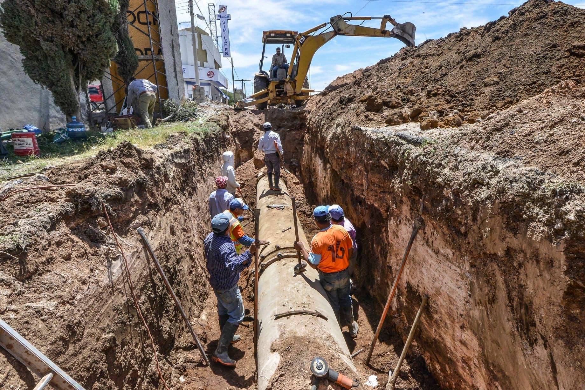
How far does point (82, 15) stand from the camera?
7.73m

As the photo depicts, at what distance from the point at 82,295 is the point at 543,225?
373 centimetres

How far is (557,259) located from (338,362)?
80.1 inches

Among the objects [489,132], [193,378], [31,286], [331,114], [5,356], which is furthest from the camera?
[331,114]

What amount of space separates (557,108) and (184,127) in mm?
8040

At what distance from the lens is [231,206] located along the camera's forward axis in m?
5.07

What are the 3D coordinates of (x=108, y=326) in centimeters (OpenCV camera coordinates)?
(-177, 128, 312)

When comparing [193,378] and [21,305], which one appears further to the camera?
[193,378]

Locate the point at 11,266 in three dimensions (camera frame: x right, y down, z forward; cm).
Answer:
(-213, 54, 244)

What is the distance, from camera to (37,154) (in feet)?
18.7

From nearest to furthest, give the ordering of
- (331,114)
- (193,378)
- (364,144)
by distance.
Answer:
(193,378), (364,144), (331,114)

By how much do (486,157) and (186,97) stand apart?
1588 centimetres

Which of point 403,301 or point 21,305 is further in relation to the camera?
point 403,301

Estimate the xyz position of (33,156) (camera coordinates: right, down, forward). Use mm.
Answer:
(-4342, -642, 5410)

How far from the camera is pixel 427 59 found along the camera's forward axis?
7648mm

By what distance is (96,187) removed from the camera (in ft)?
12.2

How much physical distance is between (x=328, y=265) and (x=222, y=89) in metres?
44.1

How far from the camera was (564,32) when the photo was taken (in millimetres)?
4863

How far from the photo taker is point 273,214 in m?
7.11

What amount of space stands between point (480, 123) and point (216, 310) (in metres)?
4.89

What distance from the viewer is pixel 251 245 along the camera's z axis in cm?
460

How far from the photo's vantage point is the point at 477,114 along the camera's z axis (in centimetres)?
456

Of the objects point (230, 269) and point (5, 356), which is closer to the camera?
point (5, 356)
